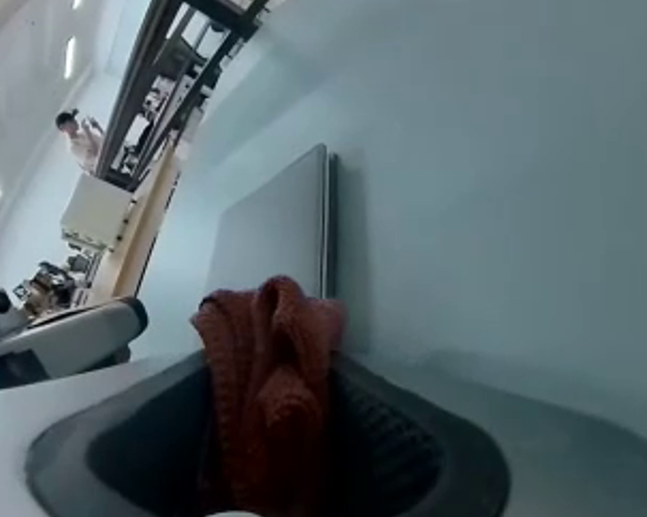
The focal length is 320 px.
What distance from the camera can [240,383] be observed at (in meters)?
0.095

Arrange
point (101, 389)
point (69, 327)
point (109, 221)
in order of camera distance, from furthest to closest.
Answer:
point (109, 221) > point (69, 327) > point (101, 389)

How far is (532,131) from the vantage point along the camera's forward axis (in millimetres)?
117

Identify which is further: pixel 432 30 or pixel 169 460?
pixel 432 30

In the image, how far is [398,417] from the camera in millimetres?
71

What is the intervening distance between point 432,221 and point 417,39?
0.135 meters

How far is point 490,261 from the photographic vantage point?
0.120 meters

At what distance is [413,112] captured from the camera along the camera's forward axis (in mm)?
172

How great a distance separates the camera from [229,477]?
0.290 feet

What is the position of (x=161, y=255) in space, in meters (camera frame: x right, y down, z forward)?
(-0.275, 0.002, 0.509)

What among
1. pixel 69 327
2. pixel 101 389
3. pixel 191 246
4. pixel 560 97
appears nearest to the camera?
pixel 101 389

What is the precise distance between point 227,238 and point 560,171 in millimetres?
249

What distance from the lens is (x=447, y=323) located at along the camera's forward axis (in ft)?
0.411

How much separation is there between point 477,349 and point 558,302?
32 millimetres

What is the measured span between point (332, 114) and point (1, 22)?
9.291ft

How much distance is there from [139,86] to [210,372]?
119.6 cm

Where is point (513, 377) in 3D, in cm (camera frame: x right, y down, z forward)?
(6.2, 4.0, 10.1)

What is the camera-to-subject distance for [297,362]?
0.097 m

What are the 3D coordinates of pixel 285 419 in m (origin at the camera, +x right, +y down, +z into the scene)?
(-0.009, 0.045, 0.087)

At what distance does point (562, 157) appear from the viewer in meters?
0.106

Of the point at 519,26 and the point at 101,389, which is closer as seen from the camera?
the point at 101,389

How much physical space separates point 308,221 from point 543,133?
0.435 ft

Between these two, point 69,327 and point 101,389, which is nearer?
point 101,389
